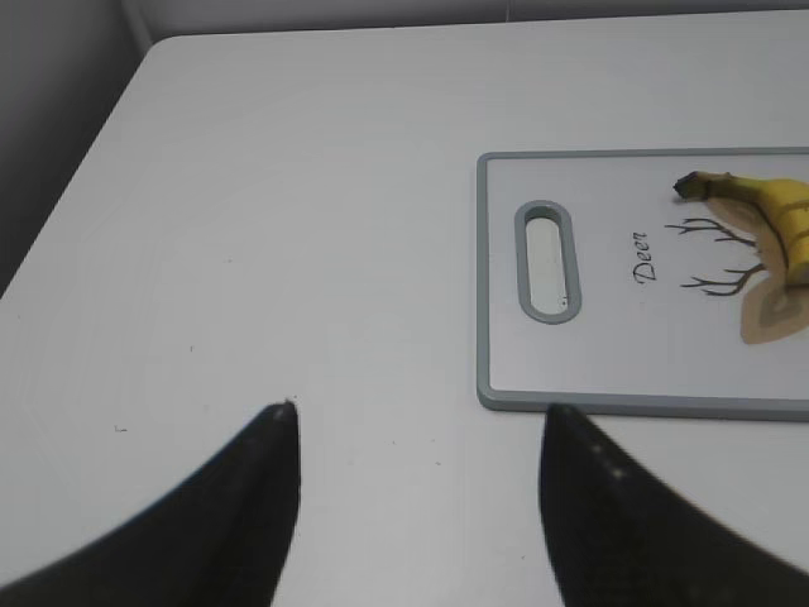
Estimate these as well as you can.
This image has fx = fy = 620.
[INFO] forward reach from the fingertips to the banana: 0.309 m.
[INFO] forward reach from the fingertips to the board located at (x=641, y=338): 0.246 m.
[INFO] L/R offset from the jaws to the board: Right: 0.139 m.
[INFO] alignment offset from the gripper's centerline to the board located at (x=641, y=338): Right: 0.139 m / down: 0.092 m.
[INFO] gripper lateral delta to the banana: Right: 0.244 m.
